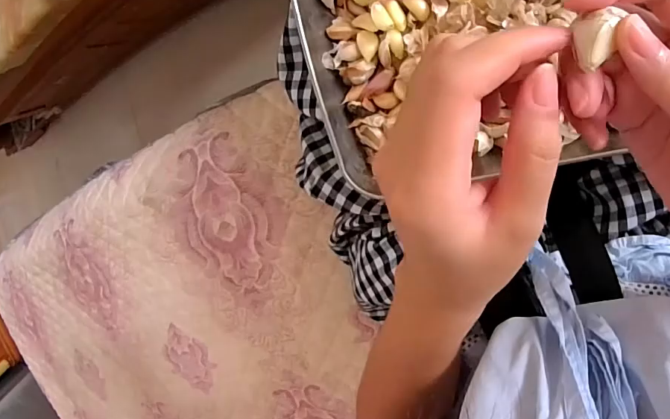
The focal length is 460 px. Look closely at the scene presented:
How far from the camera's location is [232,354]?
0.584 m

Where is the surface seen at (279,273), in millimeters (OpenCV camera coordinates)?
(-64, 70, 516)

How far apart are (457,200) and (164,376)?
664 mm

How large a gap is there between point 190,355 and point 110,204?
9.16 inches

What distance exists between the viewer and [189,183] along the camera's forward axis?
510 millimetres

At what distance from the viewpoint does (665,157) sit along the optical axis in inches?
5.80

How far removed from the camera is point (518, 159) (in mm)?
131

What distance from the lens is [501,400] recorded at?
0.198m

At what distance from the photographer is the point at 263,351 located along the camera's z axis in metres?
0.562

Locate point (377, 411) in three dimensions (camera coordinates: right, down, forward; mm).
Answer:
(23, 136, 290)

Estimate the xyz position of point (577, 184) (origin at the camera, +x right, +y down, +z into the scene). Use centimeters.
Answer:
(17.3, -2.1, 29.8)

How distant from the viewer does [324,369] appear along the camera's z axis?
539 mm

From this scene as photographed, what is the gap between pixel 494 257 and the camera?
5.84 inches

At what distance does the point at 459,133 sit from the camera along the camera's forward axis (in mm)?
121
